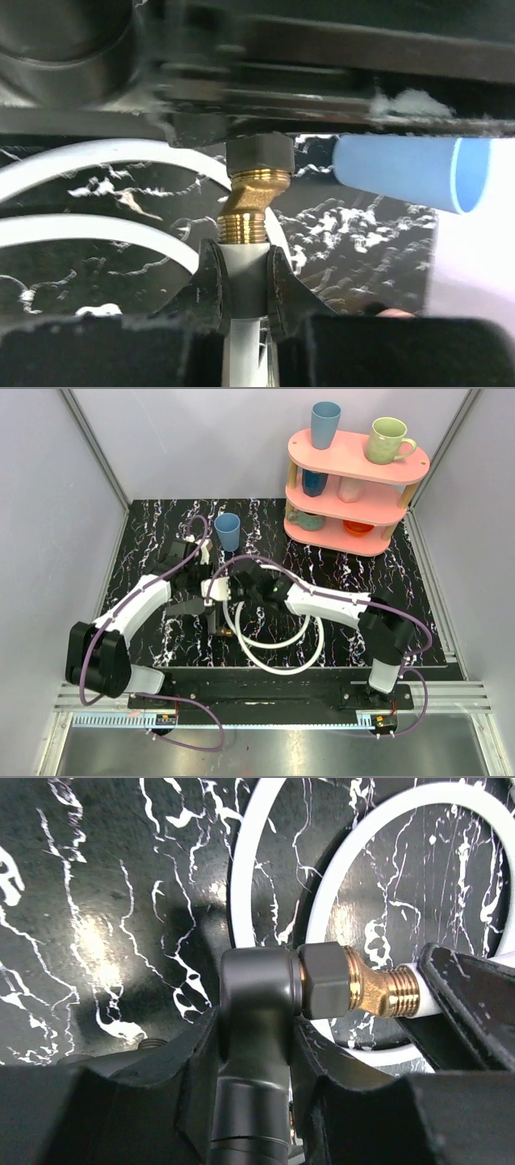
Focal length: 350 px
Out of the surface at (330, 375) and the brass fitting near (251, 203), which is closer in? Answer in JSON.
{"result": "surface at (330, 375)"}
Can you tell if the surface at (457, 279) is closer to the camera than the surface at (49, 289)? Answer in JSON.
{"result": false}
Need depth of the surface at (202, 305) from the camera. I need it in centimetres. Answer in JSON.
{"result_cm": 8.8}
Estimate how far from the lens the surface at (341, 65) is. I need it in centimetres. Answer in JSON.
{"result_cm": 6.4}
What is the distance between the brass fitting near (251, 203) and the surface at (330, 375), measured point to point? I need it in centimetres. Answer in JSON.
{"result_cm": 9.8}
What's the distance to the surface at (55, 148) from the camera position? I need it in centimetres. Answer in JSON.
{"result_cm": 20.8}
